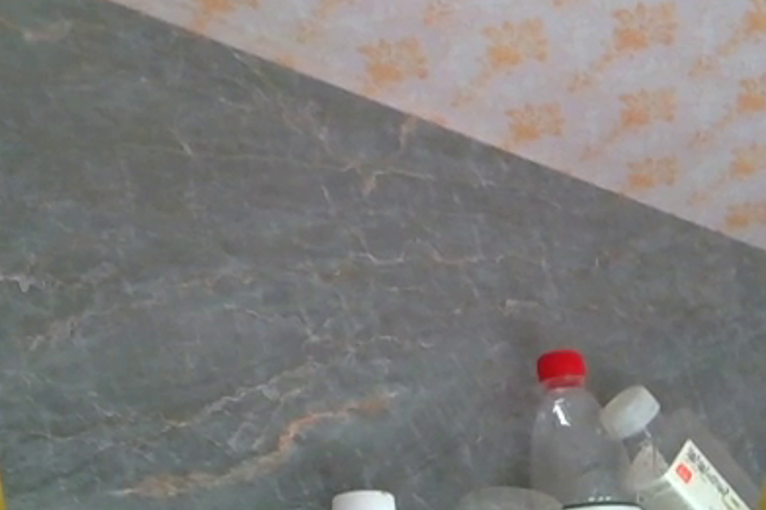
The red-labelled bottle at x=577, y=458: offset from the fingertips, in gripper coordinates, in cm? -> Right by 12.1 cm; down by 27.8 cm; forward by 28.2 cm.
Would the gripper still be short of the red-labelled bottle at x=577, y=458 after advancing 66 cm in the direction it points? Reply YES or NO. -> NO.
